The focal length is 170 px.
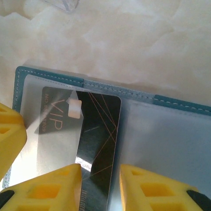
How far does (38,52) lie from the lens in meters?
0.12

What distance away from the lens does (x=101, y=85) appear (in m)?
0.11

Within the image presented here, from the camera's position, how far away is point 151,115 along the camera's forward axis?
3.82 inches

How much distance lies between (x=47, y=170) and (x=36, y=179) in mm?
53

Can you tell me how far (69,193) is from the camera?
0.06 metres

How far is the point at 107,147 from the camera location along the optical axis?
99 mm

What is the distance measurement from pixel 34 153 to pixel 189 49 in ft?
0.39

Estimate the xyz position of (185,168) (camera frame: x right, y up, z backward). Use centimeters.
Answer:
(4.2, -3.3, -9.1)

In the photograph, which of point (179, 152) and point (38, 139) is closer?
point (179, 152)

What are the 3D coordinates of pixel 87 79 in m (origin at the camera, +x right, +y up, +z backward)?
(-0.012, 0.016, -0.110)

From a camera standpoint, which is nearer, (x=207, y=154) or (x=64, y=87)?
(x=207, y=154)

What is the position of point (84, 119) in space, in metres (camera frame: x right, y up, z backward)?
(-0.013, -0.008, -0.101)

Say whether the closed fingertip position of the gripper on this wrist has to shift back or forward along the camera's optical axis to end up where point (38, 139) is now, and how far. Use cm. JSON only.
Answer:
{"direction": "forward", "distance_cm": 2.7}

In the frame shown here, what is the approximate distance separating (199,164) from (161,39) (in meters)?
0.07

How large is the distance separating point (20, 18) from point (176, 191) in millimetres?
142

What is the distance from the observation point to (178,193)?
2.45 inches

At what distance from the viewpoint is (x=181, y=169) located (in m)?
0.09

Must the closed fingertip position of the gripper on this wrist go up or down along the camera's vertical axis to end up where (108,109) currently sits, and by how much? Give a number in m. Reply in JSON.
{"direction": "up", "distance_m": 0.034}

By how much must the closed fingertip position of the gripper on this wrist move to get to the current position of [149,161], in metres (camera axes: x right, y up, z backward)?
(0.027, 0.004, -0.005)

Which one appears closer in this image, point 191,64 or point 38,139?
point 191,64

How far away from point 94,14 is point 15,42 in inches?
2.60

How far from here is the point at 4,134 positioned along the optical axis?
9.4 cm

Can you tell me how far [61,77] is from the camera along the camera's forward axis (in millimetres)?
116

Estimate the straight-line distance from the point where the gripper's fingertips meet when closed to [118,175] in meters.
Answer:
0.02

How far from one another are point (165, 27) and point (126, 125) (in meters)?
0.06
